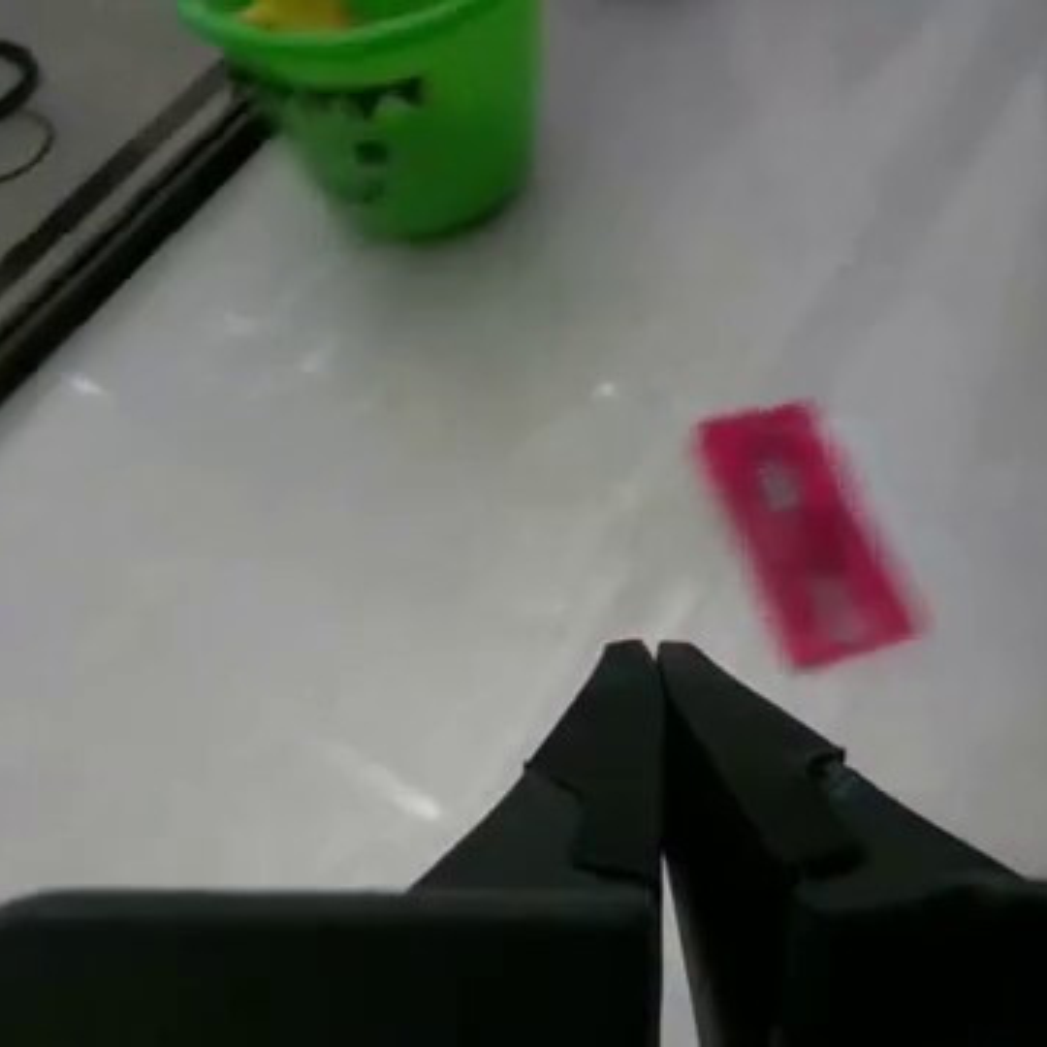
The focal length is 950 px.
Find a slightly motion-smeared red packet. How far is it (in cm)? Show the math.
Position in the image: (836, 609)
Endpoints: (747, 554), (854, 508)
Span in the image = sqrt((854 - 747)**2 + (554 - 508)**2) = 116 px
True span ~ 4.7 cm
Depth = focal length * true span / span in the image = 950 * 4.7 / 116 = 38.5 cm
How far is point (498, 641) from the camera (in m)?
0.366
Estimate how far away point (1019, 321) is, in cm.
41.2
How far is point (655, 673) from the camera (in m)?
0.095
